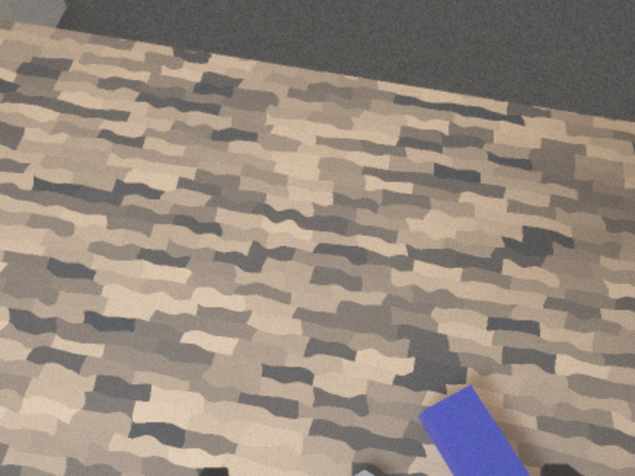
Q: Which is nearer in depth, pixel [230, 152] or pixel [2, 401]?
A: Pixel [2, 401].
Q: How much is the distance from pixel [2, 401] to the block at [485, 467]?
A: 10 in.
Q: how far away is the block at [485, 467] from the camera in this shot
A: 11 in.
